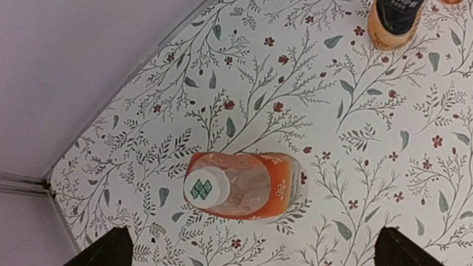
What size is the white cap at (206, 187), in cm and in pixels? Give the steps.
Real size ≈ 3.5 cm
Edges: (184, 194), (229, 180)
Size in pixels = sqrt((229 - 184)^2 + (194 - 180)^2) = 47 px
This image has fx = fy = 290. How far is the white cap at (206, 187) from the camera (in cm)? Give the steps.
Distance = focal length * real size / size in pixels = 290 * 3.5 / 47 = 21.6 cm
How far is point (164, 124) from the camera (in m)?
0.453
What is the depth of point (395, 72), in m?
0.385
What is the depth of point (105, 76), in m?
0.475
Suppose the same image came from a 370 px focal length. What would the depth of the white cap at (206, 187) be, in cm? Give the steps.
Distance = focal length * real size / size in pixels = 370 * 3.5 / 47 = 27.6 cm
